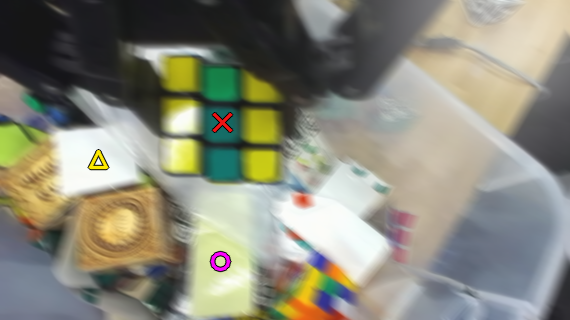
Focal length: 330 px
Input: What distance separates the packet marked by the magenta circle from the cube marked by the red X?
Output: 7.9 inches.
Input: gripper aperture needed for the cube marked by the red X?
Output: 2.0 inches.
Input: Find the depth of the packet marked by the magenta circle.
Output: 12.0 inches.
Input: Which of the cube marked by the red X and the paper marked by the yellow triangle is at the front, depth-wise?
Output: The cube.
